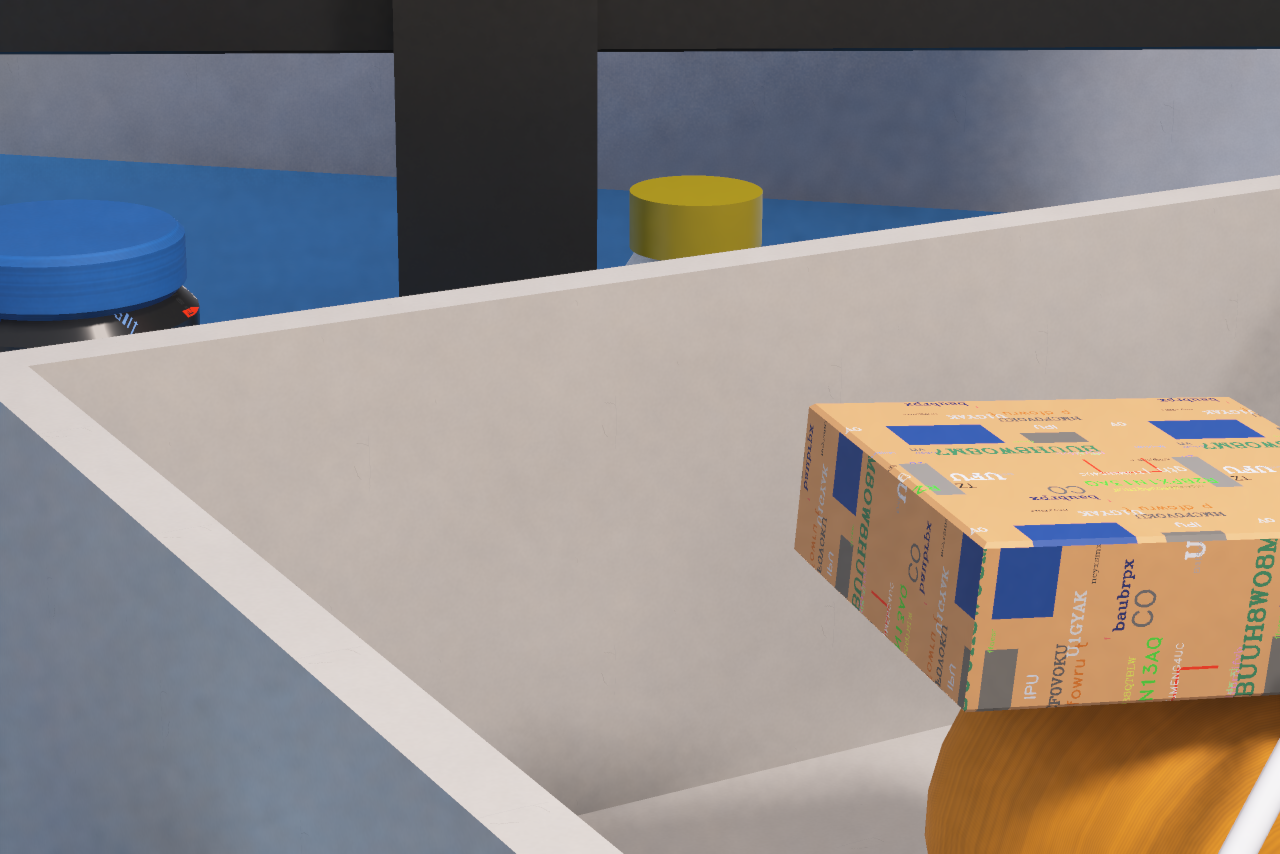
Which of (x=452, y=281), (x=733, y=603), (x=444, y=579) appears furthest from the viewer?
(x=452, y=281)

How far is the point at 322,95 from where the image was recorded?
3.876 feet

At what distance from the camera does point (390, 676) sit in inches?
14.61

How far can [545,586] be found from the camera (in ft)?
1.887

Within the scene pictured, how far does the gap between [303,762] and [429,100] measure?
1.306ft

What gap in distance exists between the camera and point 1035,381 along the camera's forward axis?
24.63 inches

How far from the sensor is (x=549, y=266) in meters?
0.770

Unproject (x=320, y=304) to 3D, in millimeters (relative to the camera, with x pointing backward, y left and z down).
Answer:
(-992, 114, -44)

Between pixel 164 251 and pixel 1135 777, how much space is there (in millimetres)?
279

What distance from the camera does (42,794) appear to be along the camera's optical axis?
500mm

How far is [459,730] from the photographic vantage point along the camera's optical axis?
1.163 feet

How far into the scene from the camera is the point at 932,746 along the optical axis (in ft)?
2.067

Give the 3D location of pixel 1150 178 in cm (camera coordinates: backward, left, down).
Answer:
(-111.3, -20.5, -10.0)

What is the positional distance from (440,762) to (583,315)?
226 mm

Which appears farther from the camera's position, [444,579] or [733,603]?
[733,603]

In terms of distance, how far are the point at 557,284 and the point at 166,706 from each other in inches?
6.35

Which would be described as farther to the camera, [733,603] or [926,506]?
[733,603]
